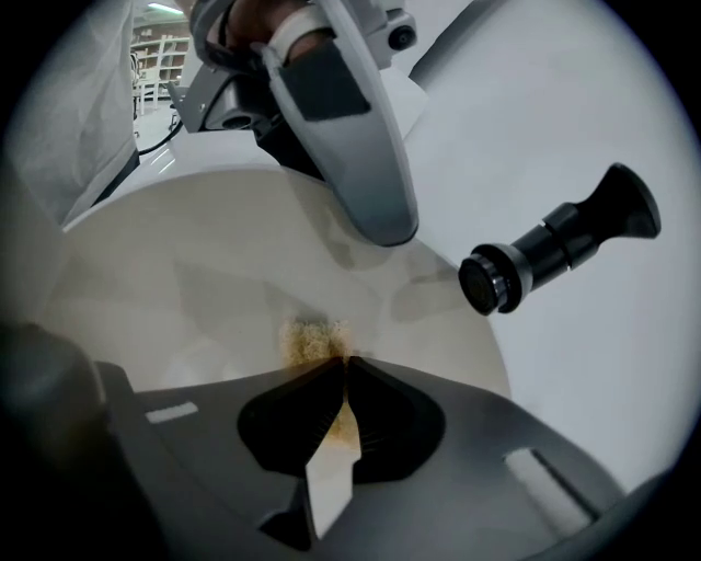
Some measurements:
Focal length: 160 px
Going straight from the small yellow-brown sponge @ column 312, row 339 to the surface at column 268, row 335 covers 3.2 cm.
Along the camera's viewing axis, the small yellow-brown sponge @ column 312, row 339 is 11.8 cm out.
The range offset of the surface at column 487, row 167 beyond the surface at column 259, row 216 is 9.2 cm.
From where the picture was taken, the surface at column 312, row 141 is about 4.2 cm away.
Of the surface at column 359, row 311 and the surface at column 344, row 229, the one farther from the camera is the surface at column 359, row 311.
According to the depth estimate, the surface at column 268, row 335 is 10.6 cm from the camera.
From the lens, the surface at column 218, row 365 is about 9.4 cm away.
